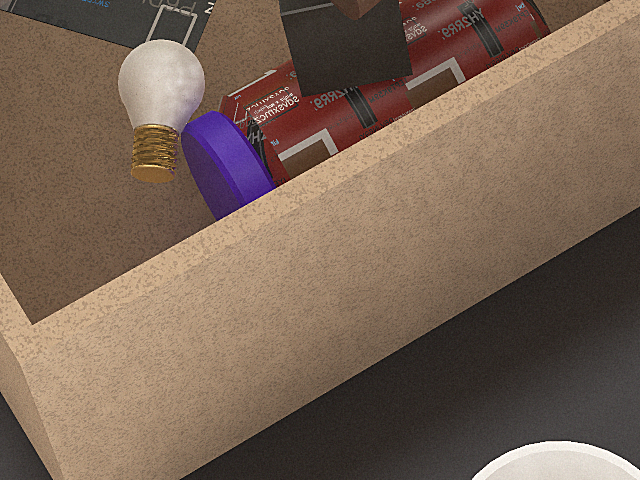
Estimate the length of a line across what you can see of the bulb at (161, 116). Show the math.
Actual span: about 5.2 cm
Edge pixels: (161, 40), (161, 182)
Span in pixels = 182 - 40 = 142 px
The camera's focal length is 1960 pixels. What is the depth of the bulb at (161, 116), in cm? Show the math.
Distance from the camera = focal length * actual span / span in pixels = 1960 * 5.2 / 142 = 71.8 cm
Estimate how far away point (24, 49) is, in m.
0.80
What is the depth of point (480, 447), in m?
0.73
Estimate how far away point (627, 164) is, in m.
0.72
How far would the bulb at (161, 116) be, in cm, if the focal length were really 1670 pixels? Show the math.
Distance from the camera = focal length * actual span / span in pixels = 1670 * 5.2 / 142 = 61.2 cm
